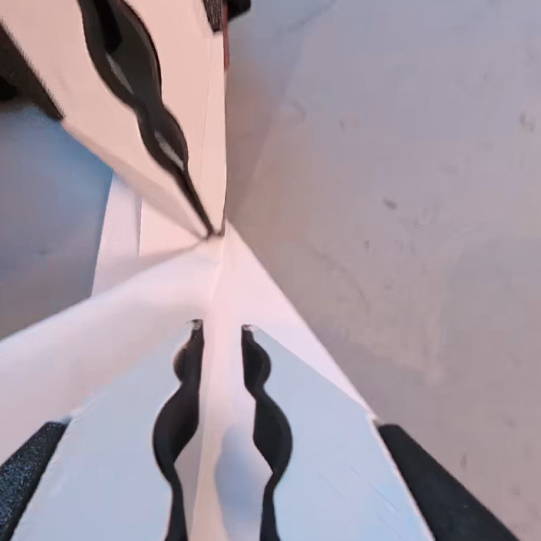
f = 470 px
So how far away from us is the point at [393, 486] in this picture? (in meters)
0.077m, roughly.

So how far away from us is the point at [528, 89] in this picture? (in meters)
0.188m, roughly.

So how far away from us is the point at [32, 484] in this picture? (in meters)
0.071m, roughly.

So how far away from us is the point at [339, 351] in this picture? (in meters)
0.169m, roughly.

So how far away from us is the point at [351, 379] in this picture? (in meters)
0.164m, roughly.

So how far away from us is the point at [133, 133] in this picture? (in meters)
0.175m, roughly.

